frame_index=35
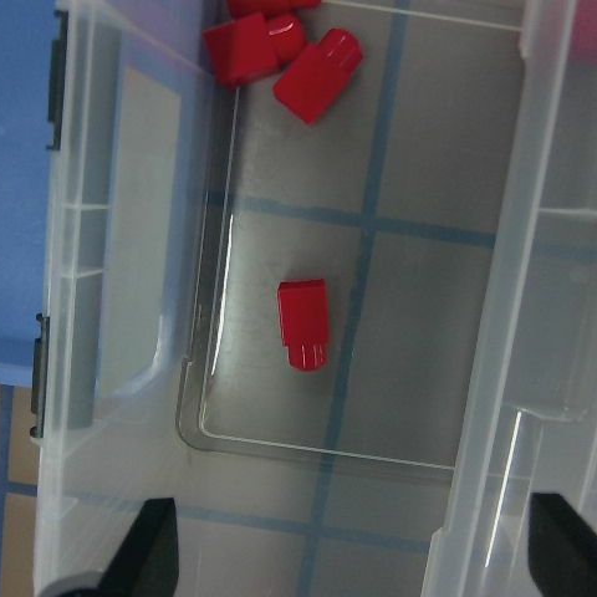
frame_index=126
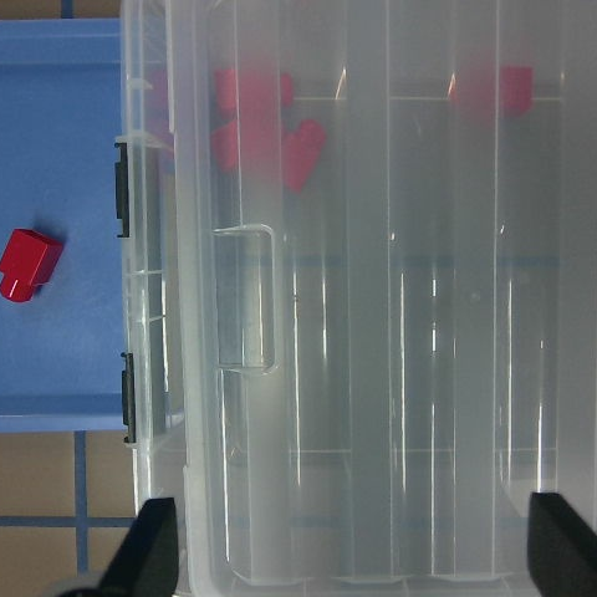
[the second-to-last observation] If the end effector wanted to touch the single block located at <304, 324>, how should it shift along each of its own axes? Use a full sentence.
The TCP reaches the single block located at <304, 324> after a tool-frame translation of 1 cm to the left, 2 cm up and 21 cm forward.
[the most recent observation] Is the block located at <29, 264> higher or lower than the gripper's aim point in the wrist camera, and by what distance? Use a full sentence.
In the gripper's frame, the block located at <29, 264> sits relative to its pointing line, up or down, at 5 cm up.
